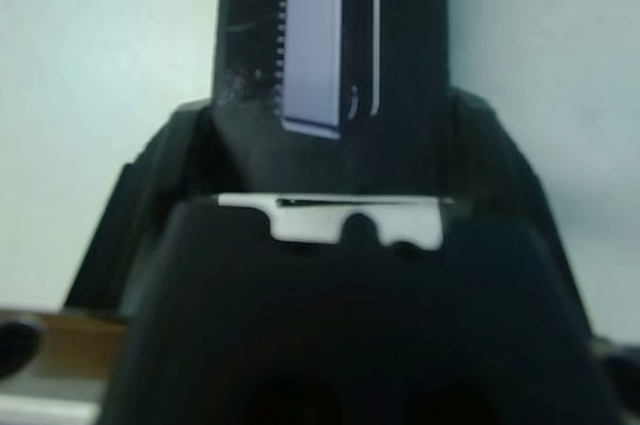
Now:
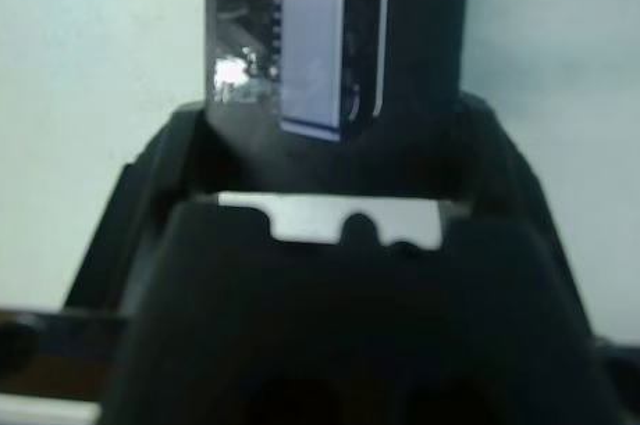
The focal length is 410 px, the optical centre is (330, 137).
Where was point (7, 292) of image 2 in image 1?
hidden
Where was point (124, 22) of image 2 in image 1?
[163, 72]
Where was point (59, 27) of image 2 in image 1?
[104, 75]
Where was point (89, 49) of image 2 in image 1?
[128, 95]
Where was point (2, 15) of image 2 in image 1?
[55, 65]
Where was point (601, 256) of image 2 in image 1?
out of view
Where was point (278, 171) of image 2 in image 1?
moved
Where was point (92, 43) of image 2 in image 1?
[131, 90]
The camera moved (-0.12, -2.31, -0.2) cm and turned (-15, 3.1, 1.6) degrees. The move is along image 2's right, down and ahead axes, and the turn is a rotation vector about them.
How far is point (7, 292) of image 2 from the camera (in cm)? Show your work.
Match in image 1: hidden, so can't triangulate
Depth ≈ 18.4 cm
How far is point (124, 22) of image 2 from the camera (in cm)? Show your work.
Match in image 1: (163, 72)
Lens distortion: small
With the camera's turn undone = (163, 72) rotated by (15, -3.1, -1.6) degrees = (118, -43)
Disparity in y = -43 − 22 = -65 px
Pixels from centre = -43 − 137 = -180 px
Depth = (focal length × move down − pixels from centre × move ahead) / disparity = (410 × (-2.31) − (-180) × (-0.2)) / (-65) = (-947.1 − 36) / (-65) = -983.1 / (-65) = 15.1 cm
